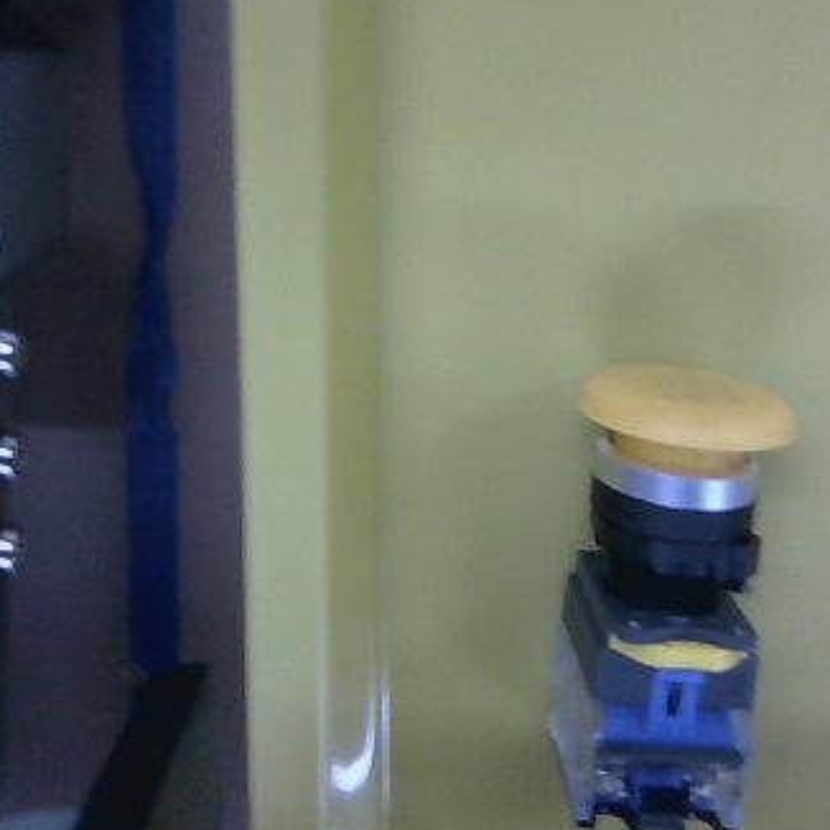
Input: How far apart are the fingertips and the yellow tray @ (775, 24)?
A. 0.133 metres
B. 0.206 metres
Output: A. 0.133 metres
